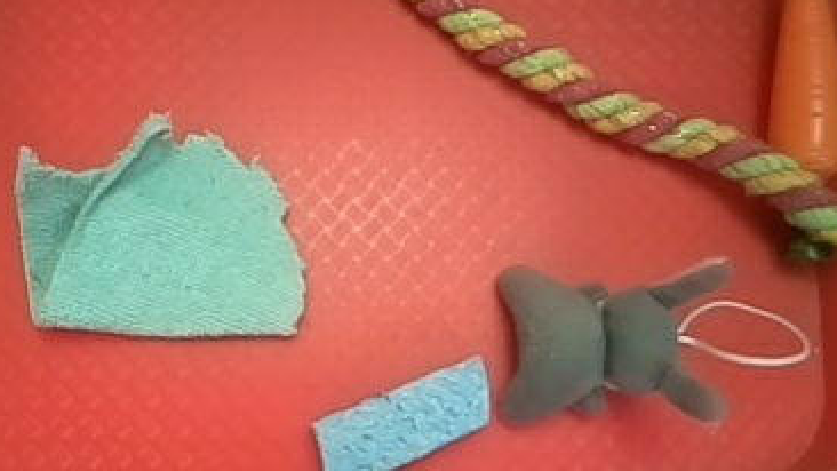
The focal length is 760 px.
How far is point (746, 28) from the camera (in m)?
0.308
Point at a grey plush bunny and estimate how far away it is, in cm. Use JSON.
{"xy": [600, 346], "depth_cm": 26.6}
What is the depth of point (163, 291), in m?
0.283
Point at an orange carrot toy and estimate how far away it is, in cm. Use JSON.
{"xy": [806, 60], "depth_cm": 28.6}
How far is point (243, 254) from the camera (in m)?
0.285
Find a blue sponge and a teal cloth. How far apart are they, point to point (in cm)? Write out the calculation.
Blue sponge: at (405, 428), depth ≈ 27.2 cm
Teal cloth: at (163, 241), depth ≈ 28.0 cm
Gap across the image ≈ 11.3 cm
Depth gap = 28.0 − 27.2 = 0.8 cm
Total distance = √(gap across the image² + depth gap²) = √(11.3² + 0.8²) = 11.3 cm
